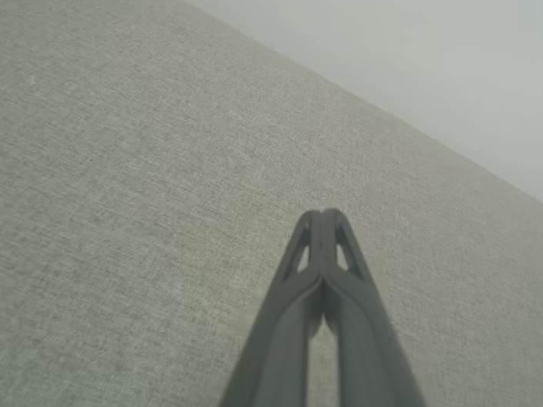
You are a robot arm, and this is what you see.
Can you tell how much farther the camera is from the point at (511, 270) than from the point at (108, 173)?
Looks like 7.7 centimetres.
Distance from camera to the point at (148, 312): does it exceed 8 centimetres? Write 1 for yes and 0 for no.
1
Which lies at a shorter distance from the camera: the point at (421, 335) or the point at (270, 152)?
The point at (421, 335) is closest.
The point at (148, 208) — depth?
It's about 21.4 centimetres away.
